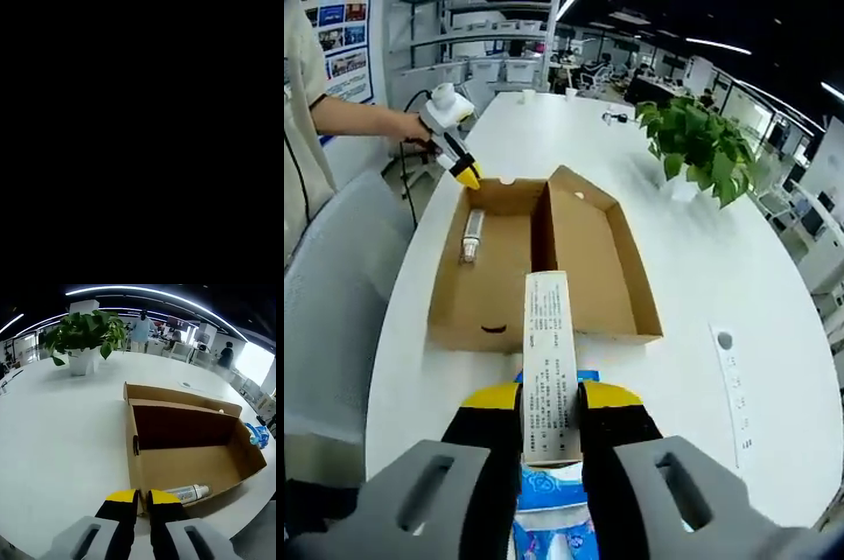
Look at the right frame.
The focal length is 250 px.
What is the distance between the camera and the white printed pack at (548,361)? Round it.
Roughly 5 inches.
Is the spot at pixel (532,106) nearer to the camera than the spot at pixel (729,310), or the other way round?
The spot at pixel (729,310).
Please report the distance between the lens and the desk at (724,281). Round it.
Roughly 19 inches.
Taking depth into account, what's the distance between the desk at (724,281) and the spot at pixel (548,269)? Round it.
Roughly 16 inches.
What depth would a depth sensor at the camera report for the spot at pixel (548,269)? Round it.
Roughly 14 inches.
